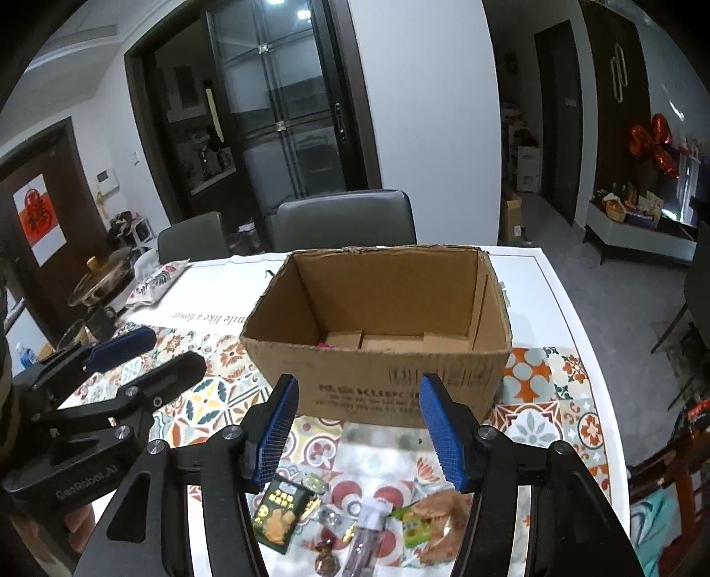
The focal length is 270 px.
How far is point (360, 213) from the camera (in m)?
0.64
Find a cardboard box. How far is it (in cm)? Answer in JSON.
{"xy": [395, 315], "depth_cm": 36.7}
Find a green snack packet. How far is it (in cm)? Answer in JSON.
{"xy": [284, 501], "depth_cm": 23.0}
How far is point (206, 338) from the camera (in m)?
0.48
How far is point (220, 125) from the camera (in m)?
2.63
